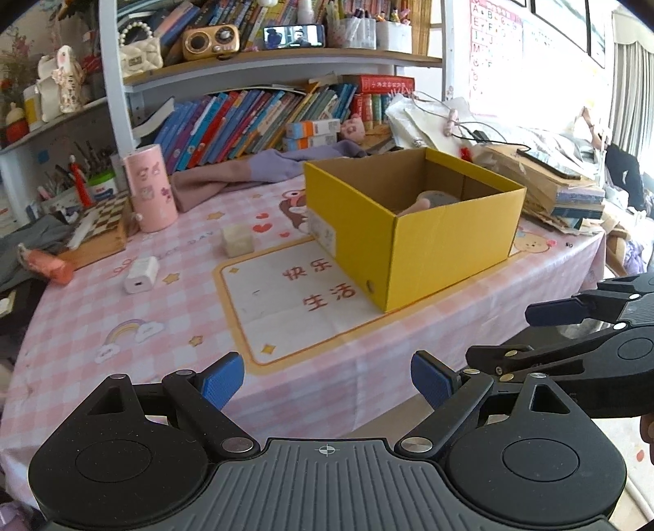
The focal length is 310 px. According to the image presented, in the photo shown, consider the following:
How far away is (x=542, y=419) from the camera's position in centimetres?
5.9

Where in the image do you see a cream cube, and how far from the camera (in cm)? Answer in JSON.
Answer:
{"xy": [236, 241], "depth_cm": 41.4}

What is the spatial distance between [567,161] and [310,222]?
1.705 meters

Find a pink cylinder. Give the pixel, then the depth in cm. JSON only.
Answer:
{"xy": [150, 188], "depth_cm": 46.5}

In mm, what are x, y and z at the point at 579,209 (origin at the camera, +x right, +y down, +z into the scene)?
(499, -145, 446)

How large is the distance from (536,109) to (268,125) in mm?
1693

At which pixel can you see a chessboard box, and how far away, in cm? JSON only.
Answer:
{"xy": [97, 228], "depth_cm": 45.0}

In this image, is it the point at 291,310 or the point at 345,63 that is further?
the point at 345,63

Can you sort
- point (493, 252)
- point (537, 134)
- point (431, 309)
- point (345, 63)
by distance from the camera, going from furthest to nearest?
point (537, 134) > point (345, 63) > point (493, 252) > point (431, 309)

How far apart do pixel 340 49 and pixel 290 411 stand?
78.0cm

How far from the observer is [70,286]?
1.270 feet

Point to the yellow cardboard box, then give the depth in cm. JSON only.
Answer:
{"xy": [413, 228], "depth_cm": 26.8}

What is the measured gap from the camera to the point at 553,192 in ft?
1.431

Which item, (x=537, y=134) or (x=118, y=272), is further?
(x=537, y=134)

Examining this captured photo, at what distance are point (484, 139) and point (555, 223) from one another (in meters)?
0.301

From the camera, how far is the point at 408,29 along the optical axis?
0.621 metres

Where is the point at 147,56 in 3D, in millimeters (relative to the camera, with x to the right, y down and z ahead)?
(-397, -495, 442)

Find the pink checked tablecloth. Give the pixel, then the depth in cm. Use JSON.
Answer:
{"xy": [172, 310], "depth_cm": 33.9}

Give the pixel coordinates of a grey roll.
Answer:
(435,199)

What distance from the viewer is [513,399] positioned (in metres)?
0.079

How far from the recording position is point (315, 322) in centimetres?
31.8

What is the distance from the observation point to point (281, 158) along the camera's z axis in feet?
2.179

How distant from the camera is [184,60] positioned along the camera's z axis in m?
0.511
